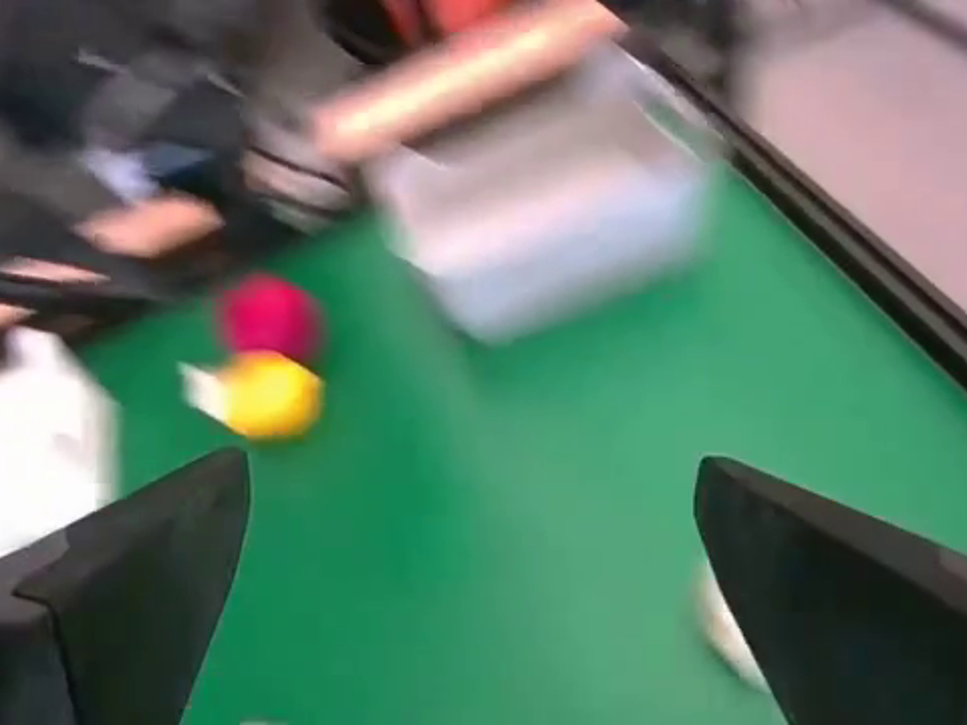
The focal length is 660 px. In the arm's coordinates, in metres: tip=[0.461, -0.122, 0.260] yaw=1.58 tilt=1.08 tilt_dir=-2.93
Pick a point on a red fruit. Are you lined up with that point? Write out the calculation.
Red fruit: at (266, 305)
Spot straight below the gripper: below the picture
Gap right in the picture ≈ -0.195 m
Gap up in the picture ≈ 0.273 m
Picture right, in the arm's axes = (cos(yaw), sin(yaw)) = (cos(1.58), sin(1.58)) = (-0.009, 1.000)
Picture up, in the arm's axes = (-sin(yaw), cos(yaw)) = (-1.000, -0.009)
Move = gap right × picture right + gap up × picture up = -0.195 × (-0.009, 1.000) + 0.273 × (-1.000, -0.009) = (-0.271, -0.197) m
Target = tip + move = (0.461, -0.122) + (-0.271, -0.197) = (0.190, -0.319) m
Length of the move = √((-0.271)² + (-0.197)²) = 0.335 m
Lined up (within 0.02 m)? 0.335 ≥ 0.02, so no
